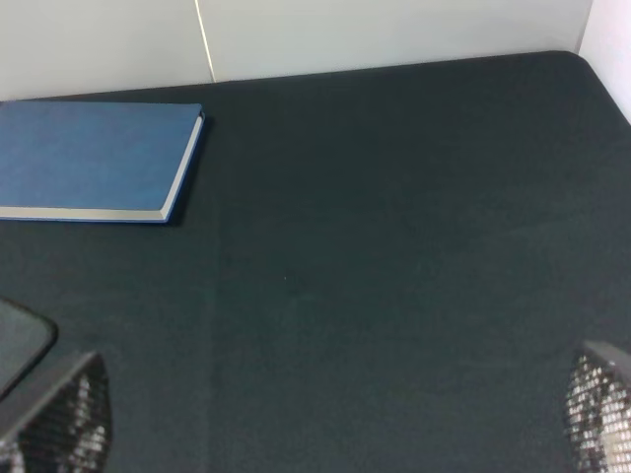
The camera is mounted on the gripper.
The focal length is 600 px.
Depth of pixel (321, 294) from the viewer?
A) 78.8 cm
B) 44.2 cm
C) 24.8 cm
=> B) 44.2 cm
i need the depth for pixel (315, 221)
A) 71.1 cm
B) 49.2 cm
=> B) 49.2 cm
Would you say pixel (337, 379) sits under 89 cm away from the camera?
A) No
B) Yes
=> B) Yes
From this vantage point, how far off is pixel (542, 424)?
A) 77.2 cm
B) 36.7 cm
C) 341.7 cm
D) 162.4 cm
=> B) 36.7 cm
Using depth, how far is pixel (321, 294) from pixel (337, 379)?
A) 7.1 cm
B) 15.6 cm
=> A) 7.1 cm
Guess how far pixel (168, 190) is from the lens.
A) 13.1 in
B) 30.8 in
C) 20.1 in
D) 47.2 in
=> C) 20.1 in
